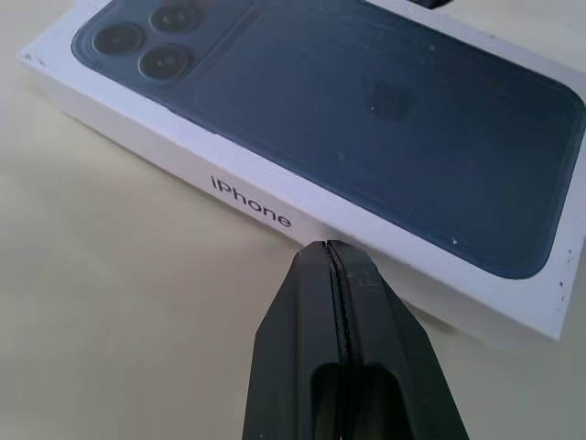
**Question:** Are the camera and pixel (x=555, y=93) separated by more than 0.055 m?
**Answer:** yes

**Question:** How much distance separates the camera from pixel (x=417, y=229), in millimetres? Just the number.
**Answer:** 91

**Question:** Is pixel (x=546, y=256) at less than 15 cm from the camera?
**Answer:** yes

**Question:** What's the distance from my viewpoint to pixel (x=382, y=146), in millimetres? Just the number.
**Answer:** 102

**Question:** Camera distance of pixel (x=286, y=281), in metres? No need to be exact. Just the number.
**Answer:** 0.08

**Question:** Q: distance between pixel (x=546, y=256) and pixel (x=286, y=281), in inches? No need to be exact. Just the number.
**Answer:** 3

